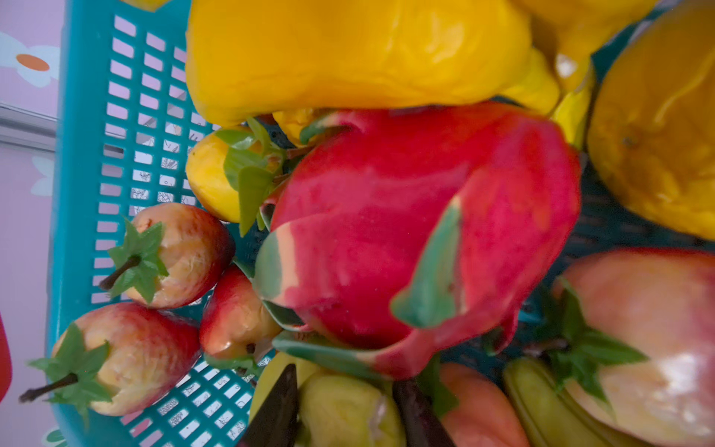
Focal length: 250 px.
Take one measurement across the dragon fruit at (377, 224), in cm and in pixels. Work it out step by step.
Real size ≈ 8.2 cm
Edge pixels: (279, 198), (546, 270)
Apparent size = sqrt((546 - 279)^2 + (270 - 198)^2) = 277 px
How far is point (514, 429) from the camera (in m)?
0.10
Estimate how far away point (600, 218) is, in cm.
10.4
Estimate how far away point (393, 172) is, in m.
0.06
